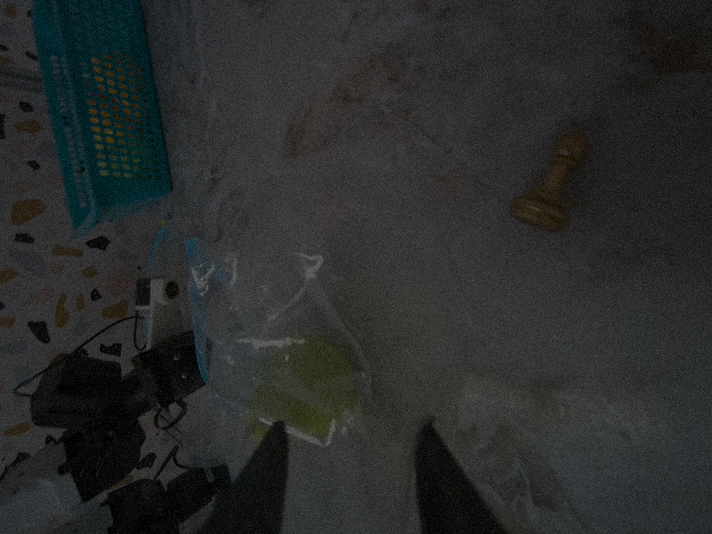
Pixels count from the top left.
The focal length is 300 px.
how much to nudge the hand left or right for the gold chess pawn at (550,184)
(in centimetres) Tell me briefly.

About 8.9 centimeters to the right, I think.

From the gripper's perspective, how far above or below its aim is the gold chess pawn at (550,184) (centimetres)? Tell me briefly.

5.8 centimeters up in the tool frame.

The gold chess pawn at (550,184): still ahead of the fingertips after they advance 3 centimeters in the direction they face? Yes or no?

yes

